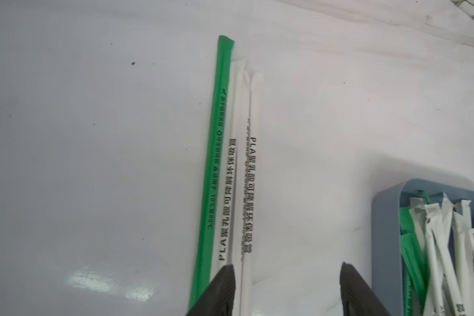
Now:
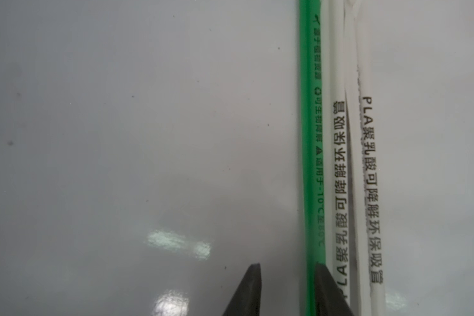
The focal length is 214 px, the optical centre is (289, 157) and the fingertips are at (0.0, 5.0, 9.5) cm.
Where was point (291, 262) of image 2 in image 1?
[189, 237]
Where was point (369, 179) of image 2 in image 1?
[249, 186]
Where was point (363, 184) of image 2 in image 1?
[243, 189]
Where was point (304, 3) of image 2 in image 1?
[217, 80]
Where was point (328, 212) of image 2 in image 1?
[218, 206]
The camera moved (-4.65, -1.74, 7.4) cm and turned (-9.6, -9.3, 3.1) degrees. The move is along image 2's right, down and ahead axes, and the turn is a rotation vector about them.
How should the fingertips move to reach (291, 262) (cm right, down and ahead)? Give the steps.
In image 1: (189, 237)
Lens distortion: small
Corrected for the turn = (189, 237) rotated by (9.6, 9.3, -3.1) degrees = (235, 199)
Parallax in y = 199 − 262 = -63 px
Pixels from centre = 199 − 157 = 42 px
Depth = (focal length × move down − pixels from centre × move ahead) ÷ parallax = (214 × (-1.74) − 42 × 7.4) ÷ (-63) = (-372.36 − 310.8) ÷ (-63) = -683.16 ÷ (-63) = 10.8 cm
Right of the camera ≈ 0.1 cm
Down from the camera ≈ 5.0 cm
Offset = (right, down, depth) − fingertips = (0.1, 5.0, 10.8) − (0.0, 5.0, 9.5) = (0.1, 0.0, 1.3) cm
Between the fingers? maybe
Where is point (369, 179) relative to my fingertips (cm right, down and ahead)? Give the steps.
In image 1: (249, 186)
Lens distortion: small
Corrected for the turn = (249, 186) rotated by (9.6, 9.3, -3.1) degrees = (285, 151)
Parallax in x = 285 − 369 = -84 px
Pixels from centre = 285 − 289 = -4 px
Depth = (focal length × move right − pixels from centre × move ahead) ÷ parallax = (214 × (-4.65) − (-4) × 7.4) ÷ (-84) = (-995.1 − (-29.6)) ÷ (-84) = -965.5 ÷ (-84) = 11.5 cm
Right of the camera = (x − centre x) × depth ÷ focal length = (369 − 289) × 11.5 ÷ 214 = 4.3 cm
Down from the camera = (y − centre y) × depth ÷ focal length = (179 − 157) × 11.5 ÷ 214 = 1.2 cm
Offset = (right, down, depth) − fingertips = (4.3, 1.2, 11.5) − (0.0, 5.0, 9.5) = (4.3, -3.8, 2.0) cm
Between the fingers? no
